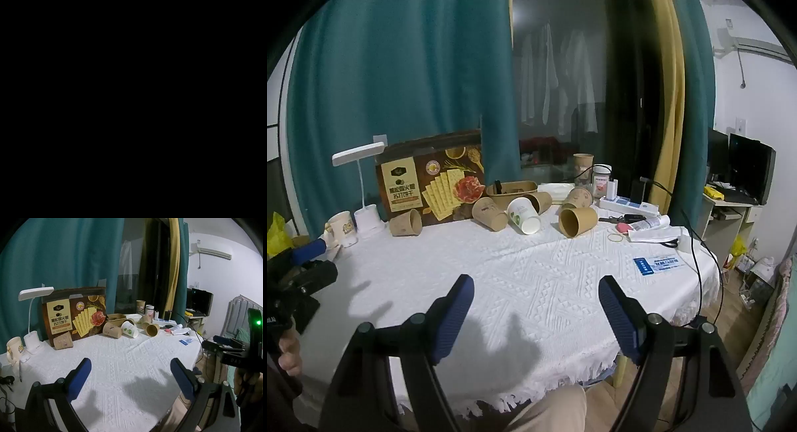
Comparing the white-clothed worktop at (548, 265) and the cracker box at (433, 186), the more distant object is the cracker box.
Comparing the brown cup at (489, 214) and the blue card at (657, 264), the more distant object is the brown cup.
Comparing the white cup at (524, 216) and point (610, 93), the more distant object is point (610, 93).
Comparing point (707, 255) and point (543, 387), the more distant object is point (707, 255).
